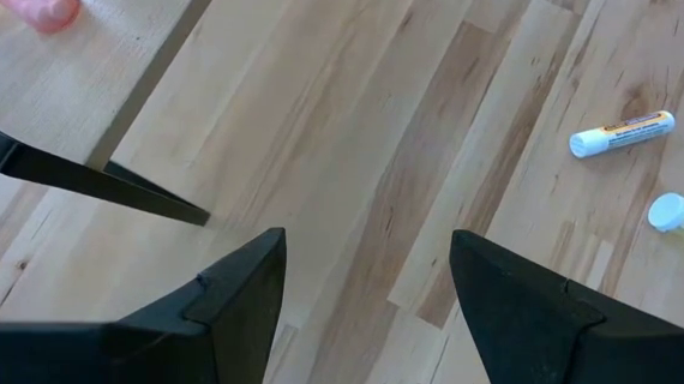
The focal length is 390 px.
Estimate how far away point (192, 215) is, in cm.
26.3
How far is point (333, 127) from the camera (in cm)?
30.2
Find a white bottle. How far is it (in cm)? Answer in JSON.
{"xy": [595, 141], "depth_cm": 28.1}
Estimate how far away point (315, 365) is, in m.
0.27
